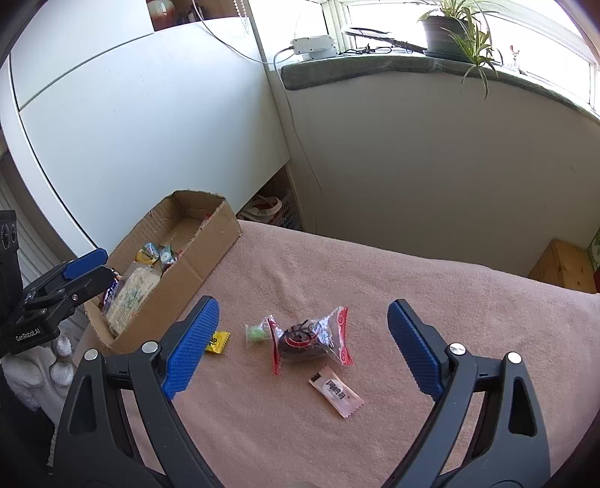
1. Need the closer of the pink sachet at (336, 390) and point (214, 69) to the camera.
the pink sachet at (336, 390)
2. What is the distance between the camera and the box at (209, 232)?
approximately 27.5 cm
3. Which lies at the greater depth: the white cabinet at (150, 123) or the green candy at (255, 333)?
the white cabinet
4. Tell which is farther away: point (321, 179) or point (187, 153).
point (321, 179)
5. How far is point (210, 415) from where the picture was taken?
approximately 16.1 cm
